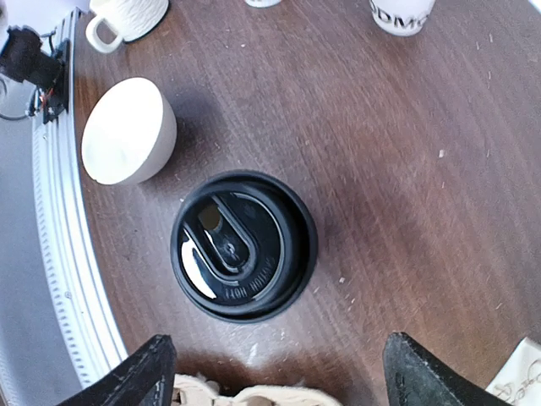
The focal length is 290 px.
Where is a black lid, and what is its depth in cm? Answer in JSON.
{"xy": [245, 237], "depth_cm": 14.4}
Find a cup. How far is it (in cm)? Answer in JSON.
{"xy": [130, 19], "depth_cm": 31.7}
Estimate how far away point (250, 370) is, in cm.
25.2
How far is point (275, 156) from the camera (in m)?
0.277
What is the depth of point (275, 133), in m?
0.281
